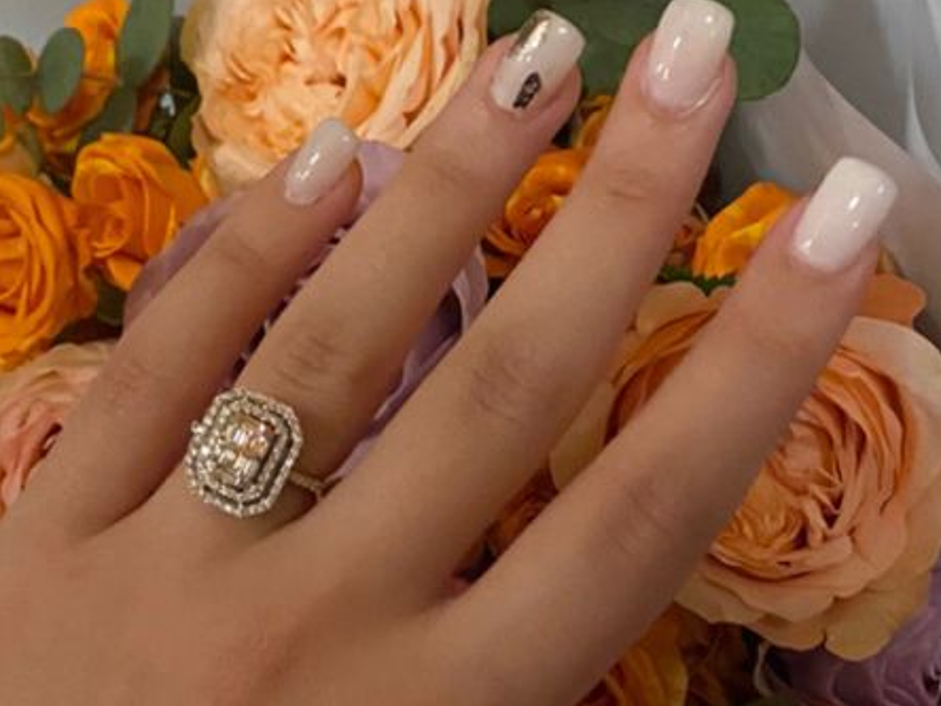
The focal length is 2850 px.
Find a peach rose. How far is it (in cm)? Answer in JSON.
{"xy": [817, 480], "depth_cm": 48.1}
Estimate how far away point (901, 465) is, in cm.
48.1
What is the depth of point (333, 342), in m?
0.484
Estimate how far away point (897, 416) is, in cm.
48.4
